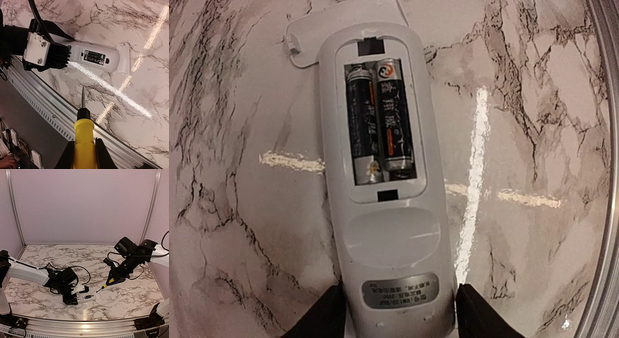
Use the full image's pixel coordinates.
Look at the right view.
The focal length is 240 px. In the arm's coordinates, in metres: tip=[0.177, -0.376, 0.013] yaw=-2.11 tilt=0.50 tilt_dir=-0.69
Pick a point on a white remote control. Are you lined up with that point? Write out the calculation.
White remote control: pixel (388, 254)
Spot straight below the gripper: (401, 297)
Offset right in the image ~ -0.005 m
Offset up in the image ~ 0.025 m
Image right, in the arm's axes = (cos(yaw), sin(yaw)) = (cos(-2.11), sin(-2.11)) = (-0.513, -0.858)
Image up, in the arm's axes = (-sin(yaw), cos(yaw)) = (0.858, -0.513)
Move = offset right * image right + offset up * image up = -0.005 * (-0.513, -0.858) + 0.025 * (0.858, -0.513) = (0.024, -0.009) m
Target = tip + move = (0.177, -0.376) + (0.024, -0.009) = (0.201, -0.385) m
Distance to move = sqrt(0.024**2 + (-0.009)**2) = 0.026 m
Lined up (within 0.02 m)? 0.026 >= 0.02, so no
